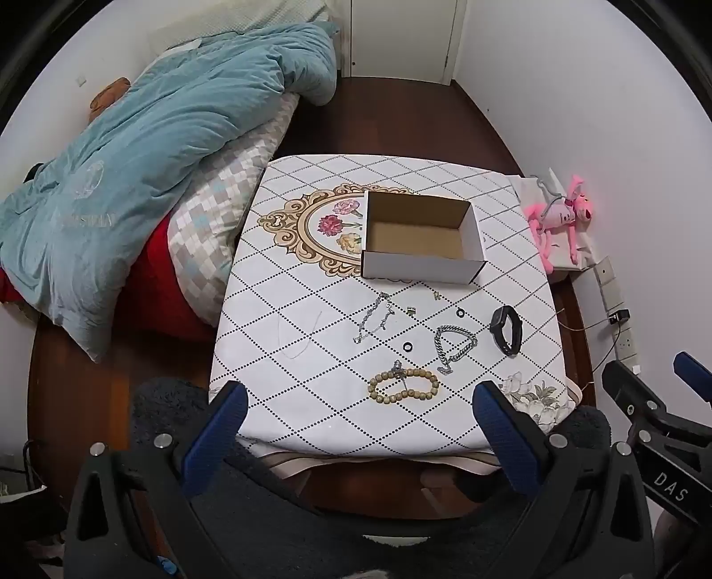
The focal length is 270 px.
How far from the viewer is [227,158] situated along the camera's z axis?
1.663 feet

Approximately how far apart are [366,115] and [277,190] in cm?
131.9

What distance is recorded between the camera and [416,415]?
33.8 centimetres

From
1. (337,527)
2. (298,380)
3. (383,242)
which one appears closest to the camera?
(337,527)

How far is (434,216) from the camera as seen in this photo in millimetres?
441

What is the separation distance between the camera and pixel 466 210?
0.419m

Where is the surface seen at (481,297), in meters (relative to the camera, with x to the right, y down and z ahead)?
(0.199, -0.009, 0.412)

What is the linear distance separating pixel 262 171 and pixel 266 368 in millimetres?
447

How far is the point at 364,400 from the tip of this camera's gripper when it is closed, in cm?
23.5

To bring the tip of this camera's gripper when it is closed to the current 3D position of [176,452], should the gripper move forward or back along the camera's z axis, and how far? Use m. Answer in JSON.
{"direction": "back", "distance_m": 0.071}

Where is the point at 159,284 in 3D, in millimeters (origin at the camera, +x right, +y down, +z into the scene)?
(-391, -36, 434)

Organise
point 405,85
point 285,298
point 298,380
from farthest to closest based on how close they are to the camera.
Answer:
1. point 405,85
2. point 285,298
3. point 298,380

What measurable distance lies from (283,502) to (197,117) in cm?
66.6

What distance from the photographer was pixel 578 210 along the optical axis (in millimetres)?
681

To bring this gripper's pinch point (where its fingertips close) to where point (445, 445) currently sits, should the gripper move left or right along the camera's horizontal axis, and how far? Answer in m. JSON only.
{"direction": "right", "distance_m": 0.118}

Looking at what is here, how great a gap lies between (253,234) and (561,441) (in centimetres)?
49.3

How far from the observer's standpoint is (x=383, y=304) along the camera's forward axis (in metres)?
0.403

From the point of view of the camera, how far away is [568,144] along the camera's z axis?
71.2 centimetres

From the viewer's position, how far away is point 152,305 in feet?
1.585

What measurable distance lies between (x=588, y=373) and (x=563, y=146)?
905 mm

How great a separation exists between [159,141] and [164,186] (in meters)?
0.095

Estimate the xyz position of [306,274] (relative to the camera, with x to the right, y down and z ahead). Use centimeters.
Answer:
(-8.2, -4.5, 42.2)

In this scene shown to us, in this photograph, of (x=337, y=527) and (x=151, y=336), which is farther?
(x=151, y=336)

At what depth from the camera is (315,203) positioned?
48.4 centimetres

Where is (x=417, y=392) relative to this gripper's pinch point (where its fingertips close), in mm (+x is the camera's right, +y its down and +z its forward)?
(79, 85, 217)

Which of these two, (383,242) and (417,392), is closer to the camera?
(417,392)

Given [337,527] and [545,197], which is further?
[545,197]
